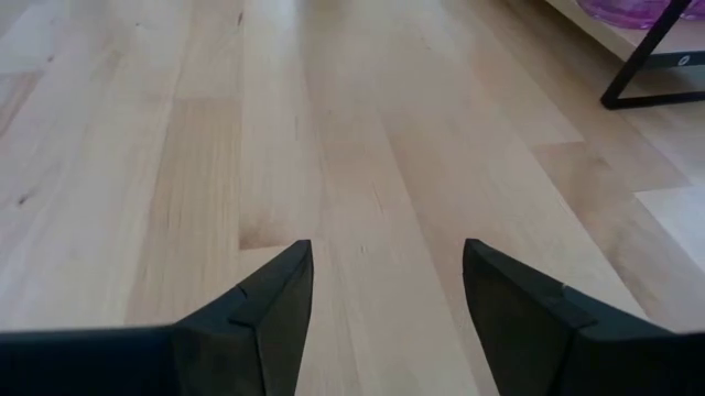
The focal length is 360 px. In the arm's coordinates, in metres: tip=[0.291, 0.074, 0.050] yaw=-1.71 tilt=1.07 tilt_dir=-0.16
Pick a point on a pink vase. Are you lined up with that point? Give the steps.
Pink vase: at (622, 17)
Spot straight below the gripper: (375, 332)
Gap right in the image: about 0.195 m
Gap up in the image: about 0.224 m
Image right, in the arm's axes = (cos(yaw), sin(yaw)) = (cos(-1.71), sin(-1.71)) = (-0.139, -0.990)
Image up, in the arm's axes = (-sin(yaw), cos(yaw)) = (0.990, -0.139)
Move = gap right * image right + gap up * image up = 0.195 * (-0.139, -0.990) + 0.224 * (0.990, -0.139) = (0.195, -0.224) m
Goal = tip + move = (0.291, 0.074) + (0.195, -0.224) = (0.486, -0.150) m
Distance to move = sqrt(0.195^2 + (-0.224)^2) = 0.297 m
Lined up (within 0.02 m)? 0.297 >= 0.02, so no
